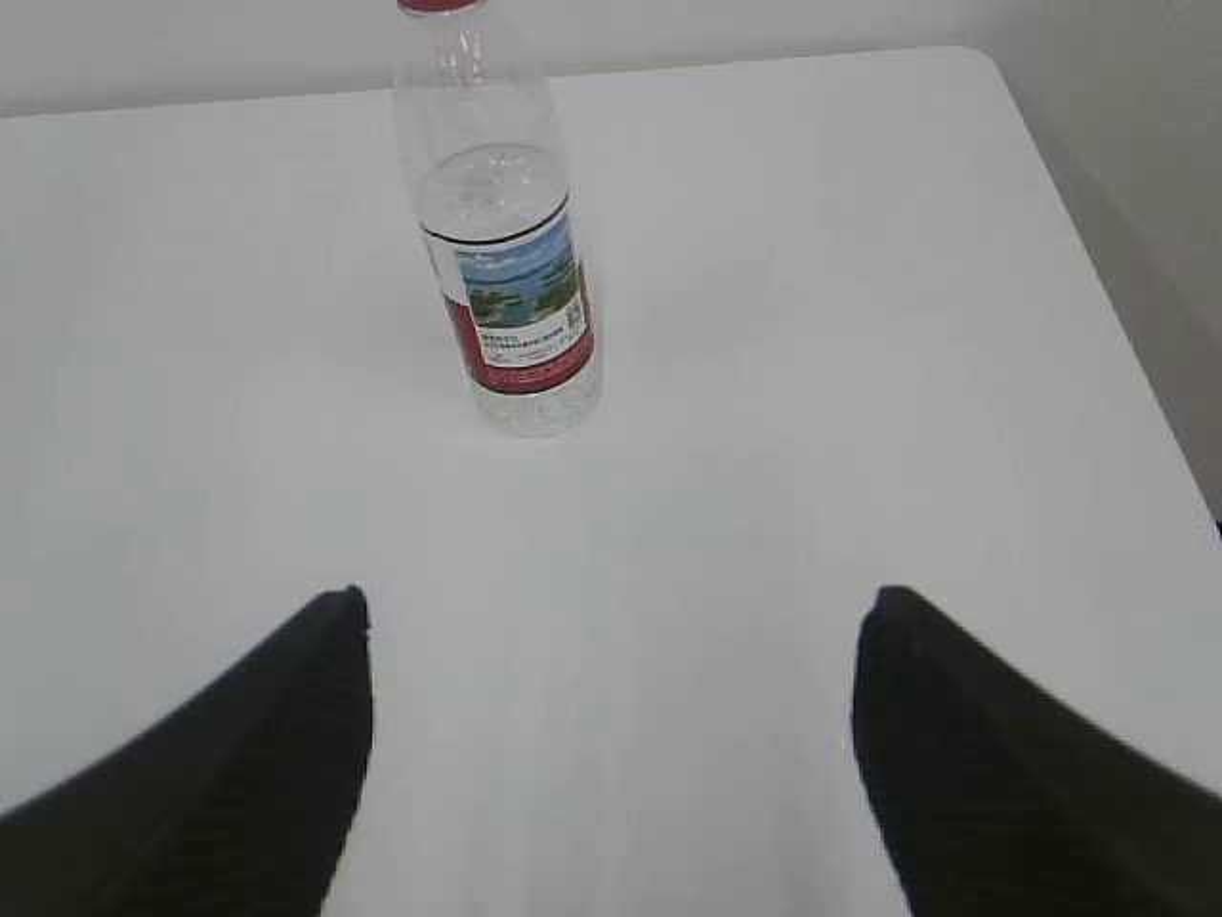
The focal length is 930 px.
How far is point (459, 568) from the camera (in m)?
0.413
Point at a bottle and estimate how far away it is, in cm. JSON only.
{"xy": [482, 153], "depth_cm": 33.9}
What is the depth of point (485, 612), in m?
0.398
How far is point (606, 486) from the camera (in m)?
0.436
